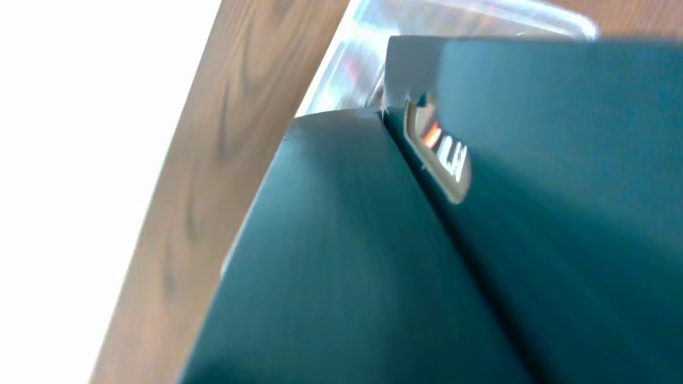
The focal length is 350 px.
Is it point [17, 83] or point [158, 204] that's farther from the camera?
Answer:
point [158, 204]
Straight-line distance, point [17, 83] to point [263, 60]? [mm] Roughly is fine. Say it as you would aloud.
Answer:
two hundred forty-five millimetres
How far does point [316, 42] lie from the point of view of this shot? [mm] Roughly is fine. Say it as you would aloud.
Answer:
four hundred eighteen millimetres
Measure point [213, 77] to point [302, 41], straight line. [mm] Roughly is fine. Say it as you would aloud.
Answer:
one hundred thirty-nine millimetres
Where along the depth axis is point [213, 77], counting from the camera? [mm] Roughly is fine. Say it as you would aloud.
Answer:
four hundred seventy-three millimetres
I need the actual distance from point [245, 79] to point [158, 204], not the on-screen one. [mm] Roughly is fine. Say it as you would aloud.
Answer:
two hundred sixteen millimetres
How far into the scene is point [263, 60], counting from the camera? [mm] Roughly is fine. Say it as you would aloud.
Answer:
four hundred forty-five millimetres
